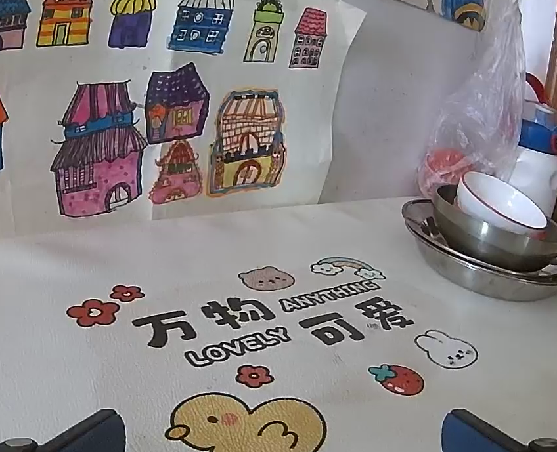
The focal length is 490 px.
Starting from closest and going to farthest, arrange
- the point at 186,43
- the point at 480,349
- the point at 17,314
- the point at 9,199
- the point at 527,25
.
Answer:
1. the point at 17,314
2. the point at 480,349
3. the point at 9,199
4. the point at 186,43
5. the point at 527,25

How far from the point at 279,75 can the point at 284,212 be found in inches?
5.34

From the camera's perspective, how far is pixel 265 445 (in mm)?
199

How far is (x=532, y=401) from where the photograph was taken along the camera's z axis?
246mm

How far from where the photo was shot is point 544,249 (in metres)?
0.358

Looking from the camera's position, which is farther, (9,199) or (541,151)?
(541,151)

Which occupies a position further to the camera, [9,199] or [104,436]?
[9,199]

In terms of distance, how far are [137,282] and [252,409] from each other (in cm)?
13.7

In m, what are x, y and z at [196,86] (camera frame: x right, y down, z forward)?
(-0.070, -0.122, 0.411)

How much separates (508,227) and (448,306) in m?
0.085

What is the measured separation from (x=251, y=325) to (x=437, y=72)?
0.440 metres

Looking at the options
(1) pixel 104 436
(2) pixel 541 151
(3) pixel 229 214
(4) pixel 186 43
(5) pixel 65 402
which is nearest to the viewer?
(1) pixel 104 436

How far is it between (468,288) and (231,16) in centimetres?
30.6

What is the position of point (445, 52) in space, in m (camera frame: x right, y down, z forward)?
(0.209, -0.226, 0.575)

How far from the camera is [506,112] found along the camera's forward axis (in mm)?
513

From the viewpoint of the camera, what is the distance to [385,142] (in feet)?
1.863

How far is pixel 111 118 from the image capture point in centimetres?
37.3

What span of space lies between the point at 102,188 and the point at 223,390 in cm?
23.3

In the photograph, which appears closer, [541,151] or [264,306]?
[264,306]

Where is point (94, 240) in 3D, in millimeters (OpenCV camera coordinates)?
(-146, 9, 371)

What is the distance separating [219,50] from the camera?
0.411 metres

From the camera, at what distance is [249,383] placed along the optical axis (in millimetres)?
238

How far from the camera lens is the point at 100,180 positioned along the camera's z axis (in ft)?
1.280
